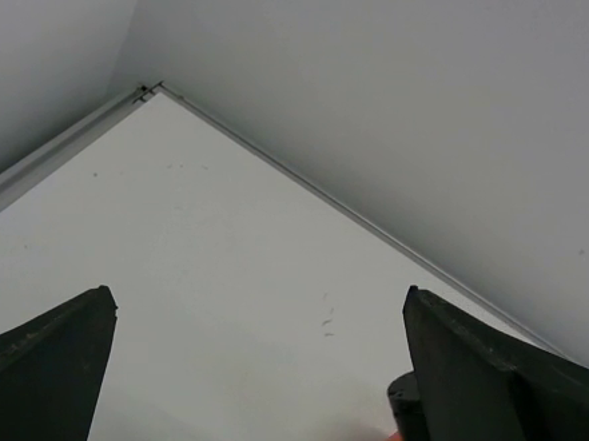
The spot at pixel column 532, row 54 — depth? approx. 66.6 cm
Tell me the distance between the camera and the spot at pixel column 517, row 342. approx. 10.1 cm
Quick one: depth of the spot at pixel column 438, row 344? approx. 12.1 cm
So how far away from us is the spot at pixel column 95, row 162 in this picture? approx. 60.7 cm
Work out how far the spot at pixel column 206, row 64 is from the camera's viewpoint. approx. 78.8 cm
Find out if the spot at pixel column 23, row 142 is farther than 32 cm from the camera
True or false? true
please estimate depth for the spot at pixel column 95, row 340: approx. 13.4 cm
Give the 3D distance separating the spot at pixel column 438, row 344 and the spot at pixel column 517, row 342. approx. 2.2 cm
